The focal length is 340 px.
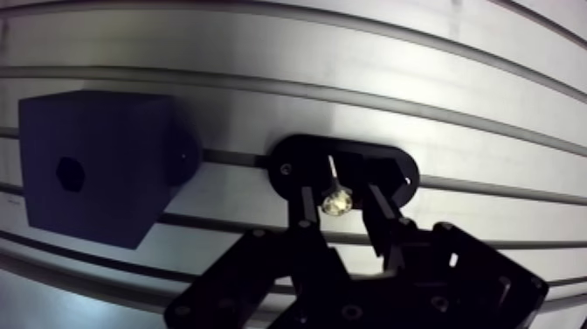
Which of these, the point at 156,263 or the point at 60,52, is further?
the point at 156,263

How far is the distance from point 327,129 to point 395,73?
0.198ft

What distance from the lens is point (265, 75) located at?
20.7 centimetres

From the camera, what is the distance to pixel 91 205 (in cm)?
15.3

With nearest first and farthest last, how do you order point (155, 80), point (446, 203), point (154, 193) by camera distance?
point (154, 193) < point (155, 80) < point (446, 203)

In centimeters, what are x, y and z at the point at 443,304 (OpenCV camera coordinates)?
(4.5, 3.8, 7.9)

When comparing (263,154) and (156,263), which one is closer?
(263,154)

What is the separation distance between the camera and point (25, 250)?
0.239 meters

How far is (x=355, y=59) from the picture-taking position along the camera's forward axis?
20.5 centimetres

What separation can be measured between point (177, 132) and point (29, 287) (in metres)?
0.219

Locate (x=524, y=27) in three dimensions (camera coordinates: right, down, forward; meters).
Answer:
(0.194, -0.112, 0.198)

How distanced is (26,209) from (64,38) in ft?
0.409

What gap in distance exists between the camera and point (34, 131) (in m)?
0.141

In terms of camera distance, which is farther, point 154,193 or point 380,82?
point 380,82

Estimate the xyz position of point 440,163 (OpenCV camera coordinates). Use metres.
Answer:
(0.117, -0.003, 0.225)

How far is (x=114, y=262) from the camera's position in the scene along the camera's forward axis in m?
0.244

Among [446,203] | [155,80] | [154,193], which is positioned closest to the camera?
[154,193]

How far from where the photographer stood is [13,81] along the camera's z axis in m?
0.198

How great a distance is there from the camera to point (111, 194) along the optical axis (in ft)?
0.498

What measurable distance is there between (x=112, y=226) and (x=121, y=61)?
113 millimetres

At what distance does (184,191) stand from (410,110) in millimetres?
167

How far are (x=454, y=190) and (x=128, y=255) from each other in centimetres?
26.0

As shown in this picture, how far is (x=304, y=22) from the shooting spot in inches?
7.81
